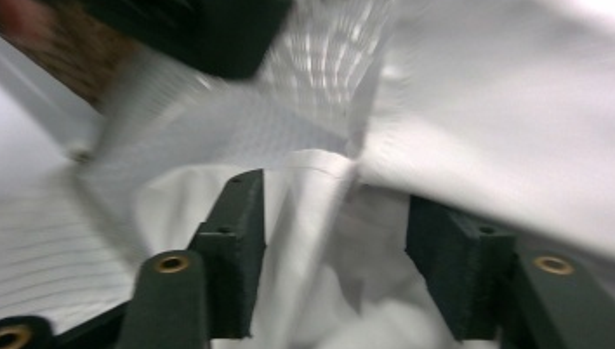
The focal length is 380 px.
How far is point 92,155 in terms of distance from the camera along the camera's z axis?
8.14 inches

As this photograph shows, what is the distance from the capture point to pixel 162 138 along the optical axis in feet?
0.697

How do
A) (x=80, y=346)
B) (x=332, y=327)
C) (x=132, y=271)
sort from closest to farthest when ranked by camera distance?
(x=80, y=346) → (x=332, y=327) → (x=132, y=271)

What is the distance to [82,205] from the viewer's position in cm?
18.4

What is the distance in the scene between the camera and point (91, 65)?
0.200 metres

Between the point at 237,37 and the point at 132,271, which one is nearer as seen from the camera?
the point at 237,37

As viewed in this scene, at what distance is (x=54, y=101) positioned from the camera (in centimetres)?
24.2

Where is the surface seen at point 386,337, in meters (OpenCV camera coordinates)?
(0.025, 0.052, 0.121)

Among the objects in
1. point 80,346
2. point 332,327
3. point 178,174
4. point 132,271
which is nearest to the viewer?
point 80,346

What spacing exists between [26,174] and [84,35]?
8.1cm

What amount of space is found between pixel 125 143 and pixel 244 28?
6.56 inches

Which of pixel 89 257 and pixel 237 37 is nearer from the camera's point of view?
pixel 237 37

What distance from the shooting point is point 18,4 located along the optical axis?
0.084 m

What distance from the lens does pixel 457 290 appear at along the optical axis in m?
0.077

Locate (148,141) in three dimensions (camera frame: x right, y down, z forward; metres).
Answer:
(-0.090, -0.019, 0.212)

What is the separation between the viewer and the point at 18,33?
3.52 inches

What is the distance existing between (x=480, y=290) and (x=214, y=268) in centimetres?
5.1

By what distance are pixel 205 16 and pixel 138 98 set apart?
0.169 meters

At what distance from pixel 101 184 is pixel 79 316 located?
7.1cm

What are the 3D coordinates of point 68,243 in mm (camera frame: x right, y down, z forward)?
(-108, 32, 169)

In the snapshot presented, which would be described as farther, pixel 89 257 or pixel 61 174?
pixel 61 174

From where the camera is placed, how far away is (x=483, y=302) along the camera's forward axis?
7.3 cm

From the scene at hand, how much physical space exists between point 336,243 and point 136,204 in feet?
0.327
